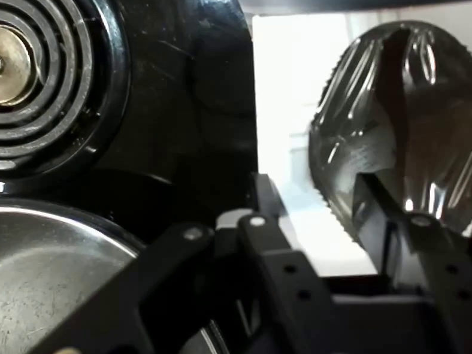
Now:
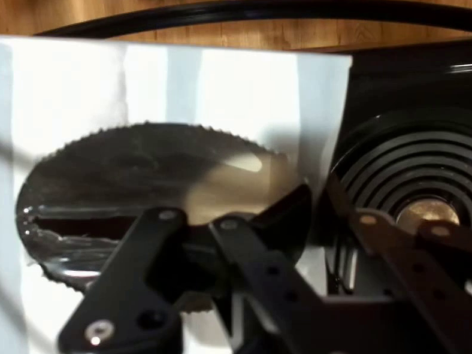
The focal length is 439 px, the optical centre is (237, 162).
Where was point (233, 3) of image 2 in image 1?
out of view
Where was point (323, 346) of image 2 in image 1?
on the gripper
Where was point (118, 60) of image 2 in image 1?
out of view
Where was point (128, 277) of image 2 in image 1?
on the gripper
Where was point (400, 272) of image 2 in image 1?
on the gripper
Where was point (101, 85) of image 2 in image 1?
out of view
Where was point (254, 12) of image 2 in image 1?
out of view
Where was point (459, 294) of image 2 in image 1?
on the gripper
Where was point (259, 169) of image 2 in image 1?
out of view
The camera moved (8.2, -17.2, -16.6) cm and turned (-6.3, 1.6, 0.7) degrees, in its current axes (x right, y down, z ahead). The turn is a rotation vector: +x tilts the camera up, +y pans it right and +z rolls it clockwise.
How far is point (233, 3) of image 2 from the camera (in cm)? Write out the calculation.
Same point in image 1: out of view, so can't triangulate
Estimated depth ≈ 47.3 cm
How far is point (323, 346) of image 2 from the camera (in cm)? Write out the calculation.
Same point in image 1: it moves with the camera, so can't triangulate
Estimated depth ≈ 7.3 cm
